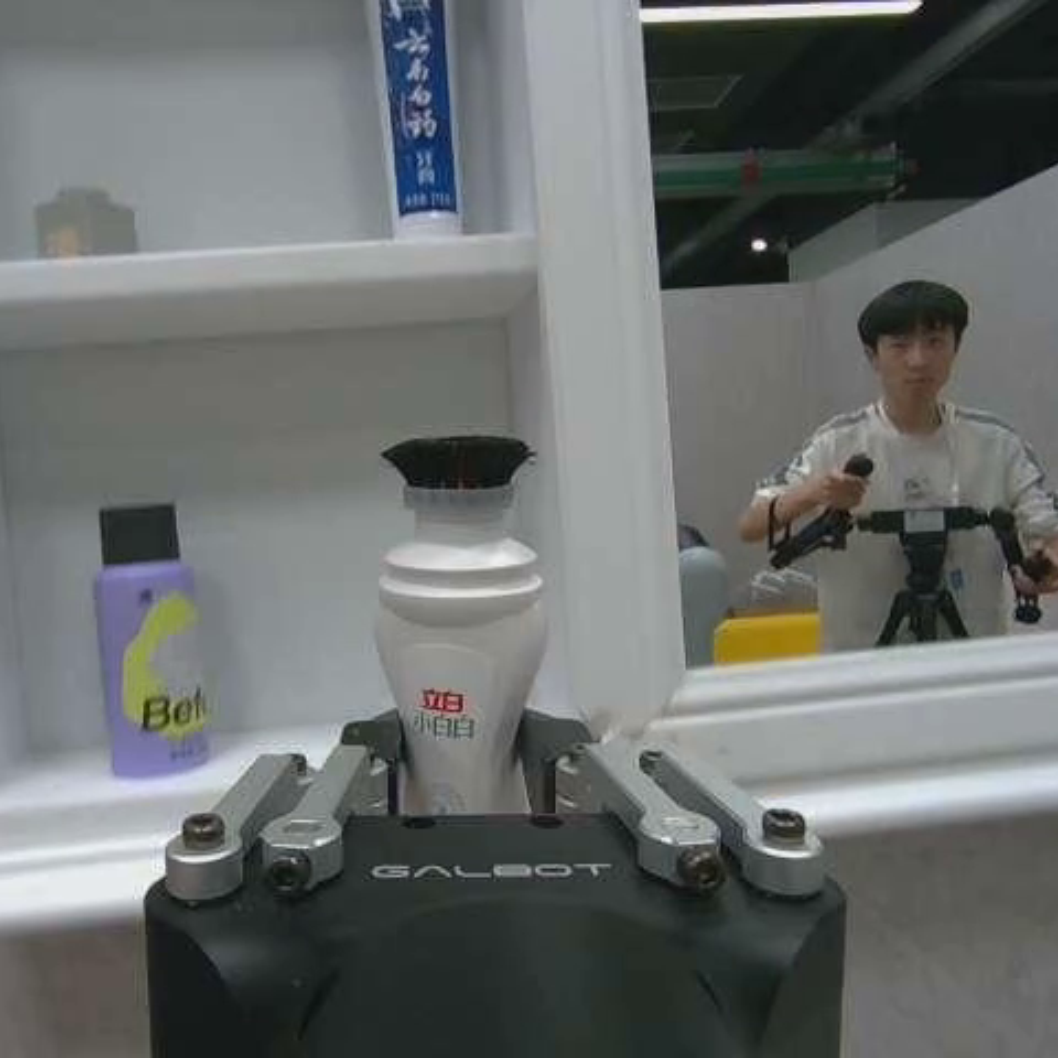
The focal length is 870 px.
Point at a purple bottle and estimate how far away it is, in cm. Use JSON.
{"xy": [153, 673], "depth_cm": 37.8}
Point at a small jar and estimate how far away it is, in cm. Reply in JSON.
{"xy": [87, 221], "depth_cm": 38.4}
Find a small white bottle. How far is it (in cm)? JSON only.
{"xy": [459, 640], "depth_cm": 20.6}
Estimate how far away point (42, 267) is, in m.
0.35
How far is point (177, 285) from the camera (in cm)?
35.5
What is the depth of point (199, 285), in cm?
35.6
